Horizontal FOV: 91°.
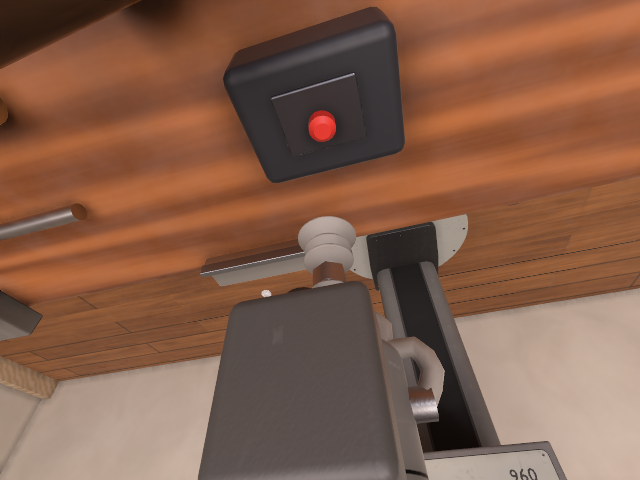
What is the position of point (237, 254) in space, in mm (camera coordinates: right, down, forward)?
(-90, 16, 342)

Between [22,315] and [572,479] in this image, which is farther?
[572,479]

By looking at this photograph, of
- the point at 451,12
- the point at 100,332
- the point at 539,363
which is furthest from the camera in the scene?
the point at 100,332

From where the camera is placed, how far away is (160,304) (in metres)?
1.705

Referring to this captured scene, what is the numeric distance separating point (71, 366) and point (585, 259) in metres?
3.213

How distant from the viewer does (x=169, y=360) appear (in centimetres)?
219.1

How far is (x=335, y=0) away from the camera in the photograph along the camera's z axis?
0.191m

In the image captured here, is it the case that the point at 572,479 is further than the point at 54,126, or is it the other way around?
the point at 572,479

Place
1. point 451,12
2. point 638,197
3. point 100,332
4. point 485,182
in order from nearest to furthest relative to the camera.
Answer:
point 451,12 < point 485,182 < point 638,197 < point 100,332

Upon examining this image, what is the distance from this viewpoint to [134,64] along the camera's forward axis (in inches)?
8.36

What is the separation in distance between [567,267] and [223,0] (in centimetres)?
193.9

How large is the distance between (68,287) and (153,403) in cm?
210.0

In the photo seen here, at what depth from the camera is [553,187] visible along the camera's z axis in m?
0.298

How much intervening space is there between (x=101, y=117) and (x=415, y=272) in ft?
3.292

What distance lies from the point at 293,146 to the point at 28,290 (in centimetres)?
40.2

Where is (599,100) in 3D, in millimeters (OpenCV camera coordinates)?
(213, -106, 240)

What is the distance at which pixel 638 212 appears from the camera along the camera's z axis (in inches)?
52.70

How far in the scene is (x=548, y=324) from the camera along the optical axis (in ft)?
5.728

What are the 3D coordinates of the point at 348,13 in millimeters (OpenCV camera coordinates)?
(18, -141, 196)

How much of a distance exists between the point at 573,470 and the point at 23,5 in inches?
78.03

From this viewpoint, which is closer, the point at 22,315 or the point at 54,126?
the point at 54,126

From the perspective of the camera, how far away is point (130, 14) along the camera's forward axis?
7.59 inches

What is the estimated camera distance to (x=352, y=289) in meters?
0.065
